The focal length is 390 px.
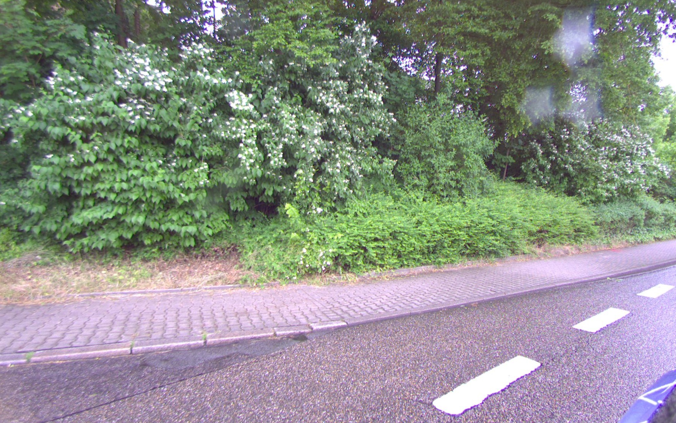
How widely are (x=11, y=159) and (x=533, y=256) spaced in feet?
36.8

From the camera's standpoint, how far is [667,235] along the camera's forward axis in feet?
47.0

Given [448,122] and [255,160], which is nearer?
[255,160]

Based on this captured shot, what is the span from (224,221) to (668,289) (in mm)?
8197

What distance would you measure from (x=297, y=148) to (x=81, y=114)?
3257mm

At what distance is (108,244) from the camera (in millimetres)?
6243

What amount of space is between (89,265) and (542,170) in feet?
46.5

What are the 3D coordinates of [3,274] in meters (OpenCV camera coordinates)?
(-4.96, 0.90, 5.78)

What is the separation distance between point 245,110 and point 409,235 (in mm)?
3996

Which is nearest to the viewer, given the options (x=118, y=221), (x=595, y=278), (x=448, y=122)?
(x=118, y=221)

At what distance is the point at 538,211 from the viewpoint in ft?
32.9

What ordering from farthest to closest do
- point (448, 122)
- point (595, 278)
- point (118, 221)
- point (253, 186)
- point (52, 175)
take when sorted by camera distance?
point (448, 122), point (595, 278), point (253, 186), point (118, 221), point (52, 175)

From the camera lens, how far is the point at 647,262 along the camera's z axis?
9228 mm

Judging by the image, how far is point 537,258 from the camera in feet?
31.0

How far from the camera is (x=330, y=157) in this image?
7.55 metres

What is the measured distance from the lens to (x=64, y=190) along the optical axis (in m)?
6.57

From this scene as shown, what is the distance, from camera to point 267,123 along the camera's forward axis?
6725mm

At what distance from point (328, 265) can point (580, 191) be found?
1030cm

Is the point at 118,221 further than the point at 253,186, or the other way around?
the point at 253,186

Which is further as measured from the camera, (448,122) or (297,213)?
(448,122)

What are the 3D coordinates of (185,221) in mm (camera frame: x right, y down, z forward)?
(-2556, 153, 6510)

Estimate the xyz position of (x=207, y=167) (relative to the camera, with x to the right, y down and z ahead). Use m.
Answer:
(-2.07, -0.67, 6.12)

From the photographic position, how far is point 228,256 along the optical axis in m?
6.96
